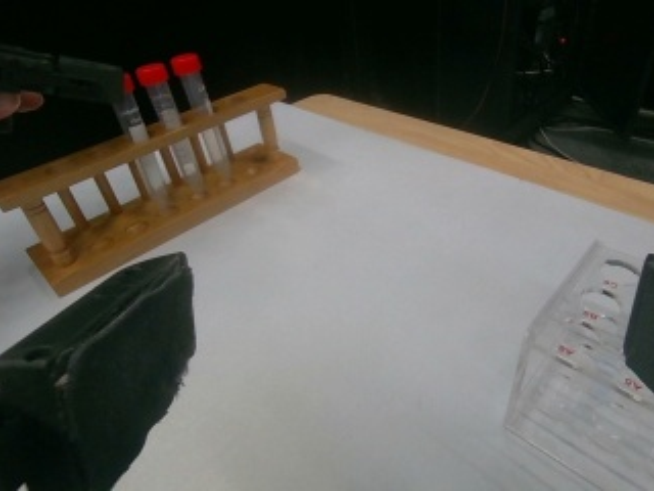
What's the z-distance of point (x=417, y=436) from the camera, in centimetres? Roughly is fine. 22 centimetres.
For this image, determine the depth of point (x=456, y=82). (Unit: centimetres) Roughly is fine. 147 centimetres.
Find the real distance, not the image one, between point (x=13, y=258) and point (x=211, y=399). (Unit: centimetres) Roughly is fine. 26 centimetres.
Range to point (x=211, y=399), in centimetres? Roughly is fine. 26 centimetres.
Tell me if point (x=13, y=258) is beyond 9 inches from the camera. Yes.
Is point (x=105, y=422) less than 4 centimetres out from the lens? No.
